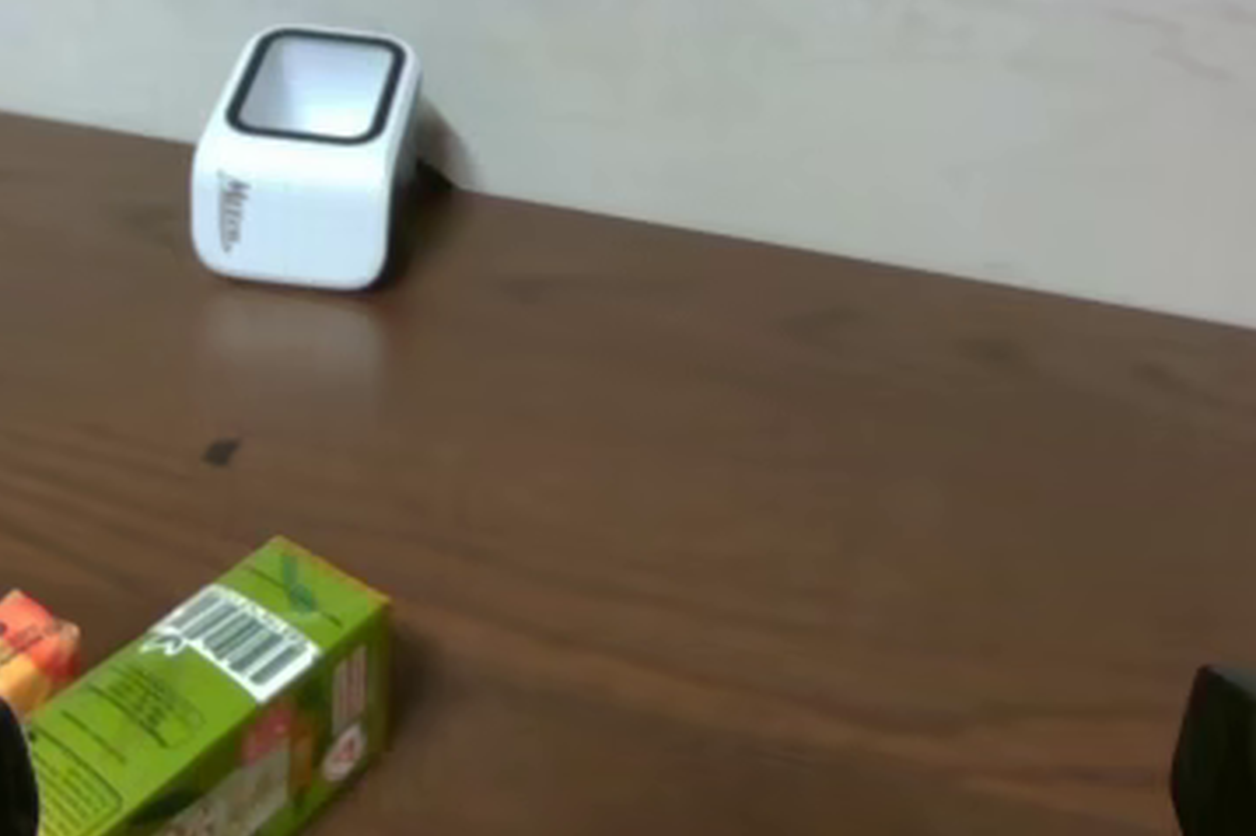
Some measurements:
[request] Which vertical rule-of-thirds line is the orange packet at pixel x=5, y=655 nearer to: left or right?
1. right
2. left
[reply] 2
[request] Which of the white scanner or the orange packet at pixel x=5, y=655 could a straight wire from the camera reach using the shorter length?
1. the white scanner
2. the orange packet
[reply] 2
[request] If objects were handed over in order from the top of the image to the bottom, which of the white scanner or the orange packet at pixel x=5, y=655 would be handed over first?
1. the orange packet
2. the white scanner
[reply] 2
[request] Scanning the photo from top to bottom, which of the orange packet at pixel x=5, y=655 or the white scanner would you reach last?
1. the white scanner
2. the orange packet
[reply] 2
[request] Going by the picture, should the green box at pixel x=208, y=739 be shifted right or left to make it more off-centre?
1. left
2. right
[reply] 1
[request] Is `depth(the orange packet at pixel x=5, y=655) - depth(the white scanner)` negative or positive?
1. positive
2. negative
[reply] 2
